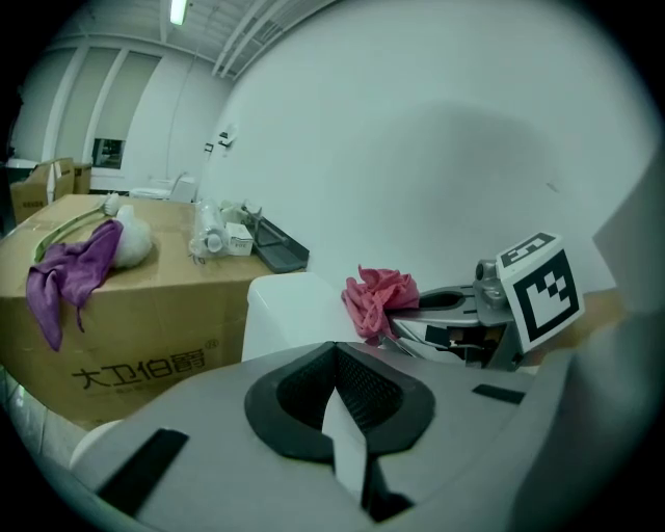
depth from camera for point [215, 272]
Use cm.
26
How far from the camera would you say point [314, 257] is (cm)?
41
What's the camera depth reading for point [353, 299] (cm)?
19
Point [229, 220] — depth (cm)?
45
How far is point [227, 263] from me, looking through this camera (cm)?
31
